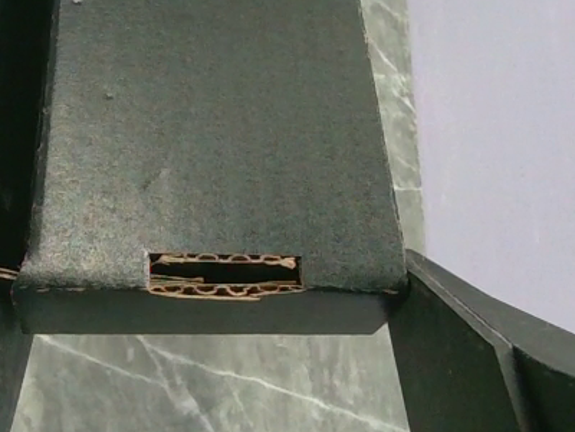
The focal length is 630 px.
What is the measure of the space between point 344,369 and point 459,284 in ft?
1.38

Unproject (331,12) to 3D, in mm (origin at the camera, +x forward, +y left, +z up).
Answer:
(149, -10, 49)

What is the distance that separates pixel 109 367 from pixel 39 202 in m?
0.30

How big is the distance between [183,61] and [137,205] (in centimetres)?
3.5

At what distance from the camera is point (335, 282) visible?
0.12 meters

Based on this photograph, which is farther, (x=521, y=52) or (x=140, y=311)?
(x=521, y=52)

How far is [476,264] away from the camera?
59.7 cm

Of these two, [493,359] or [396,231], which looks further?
[396,231]

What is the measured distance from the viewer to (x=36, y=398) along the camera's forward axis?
0.36 m

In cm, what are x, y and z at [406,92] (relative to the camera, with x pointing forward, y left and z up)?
(65.9, -12.3, 12.9)

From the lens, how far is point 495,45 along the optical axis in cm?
61.5

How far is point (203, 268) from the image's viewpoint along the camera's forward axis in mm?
119

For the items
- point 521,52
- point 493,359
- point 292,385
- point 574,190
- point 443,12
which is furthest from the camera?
point 443,12

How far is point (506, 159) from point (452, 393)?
0.52 m

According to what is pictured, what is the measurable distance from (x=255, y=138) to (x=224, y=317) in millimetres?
37

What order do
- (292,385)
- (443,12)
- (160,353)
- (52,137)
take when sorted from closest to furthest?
1. (52,137)
2. (160,353)
3. (292,385)
4. (443,12)

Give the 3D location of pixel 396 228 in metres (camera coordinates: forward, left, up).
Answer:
(0.130, -0.022, -0.002)

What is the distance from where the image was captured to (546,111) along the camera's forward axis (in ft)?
1.86

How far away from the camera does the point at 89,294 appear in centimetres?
11.3

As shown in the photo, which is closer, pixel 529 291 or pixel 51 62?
pixel 51 62

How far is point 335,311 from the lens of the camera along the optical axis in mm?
128

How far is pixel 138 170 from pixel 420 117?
1.898ft

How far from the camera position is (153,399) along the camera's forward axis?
0.41m
